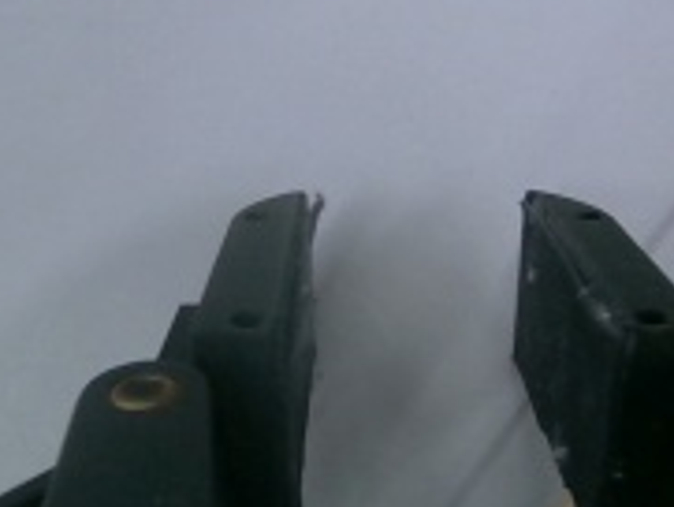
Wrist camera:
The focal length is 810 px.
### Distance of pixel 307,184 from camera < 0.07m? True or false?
false

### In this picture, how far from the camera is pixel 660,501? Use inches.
roughly 3.1in

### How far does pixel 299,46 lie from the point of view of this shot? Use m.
roughly 0.126m

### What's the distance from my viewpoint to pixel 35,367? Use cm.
roughly 10.4cm

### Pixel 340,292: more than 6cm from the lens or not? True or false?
true

